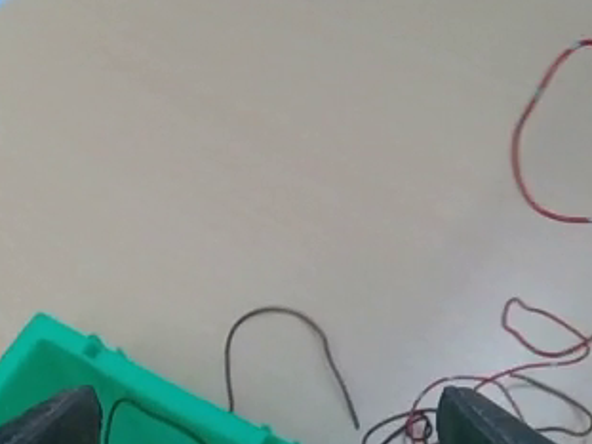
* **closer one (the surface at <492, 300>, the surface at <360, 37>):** The surface at <492, 300>.
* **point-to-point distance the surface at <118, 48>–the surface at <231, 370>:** 10.7 in.
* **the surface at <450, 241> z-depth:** 16.6 in.
